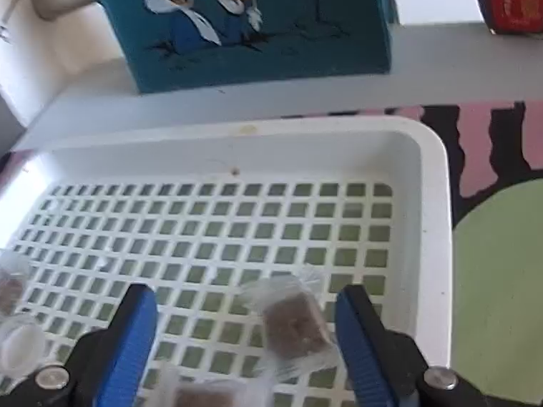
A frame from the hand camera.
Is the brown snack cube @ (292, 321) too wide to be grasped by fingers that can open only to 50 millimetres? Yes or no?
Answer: No.
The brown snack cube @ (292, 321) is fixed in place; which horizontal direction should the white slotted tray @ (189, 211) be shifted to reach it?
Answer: Right.
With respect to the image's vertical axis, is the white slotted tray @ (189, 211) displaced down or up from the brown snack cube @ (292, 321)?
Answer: Up.
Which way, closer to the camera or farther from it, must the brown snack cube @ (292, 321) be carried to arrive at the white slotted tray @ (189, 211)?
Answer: Farther.
